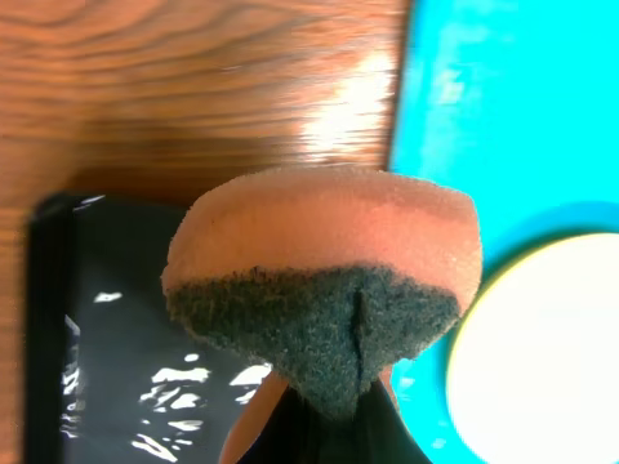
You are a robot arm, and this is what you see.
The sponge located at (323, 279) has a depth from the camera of 0.066 m.
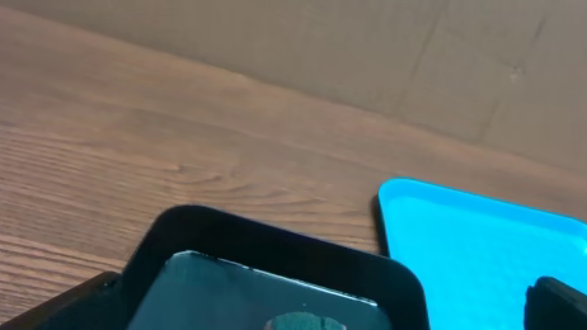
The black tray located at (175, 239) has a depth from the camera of 0.297 m.
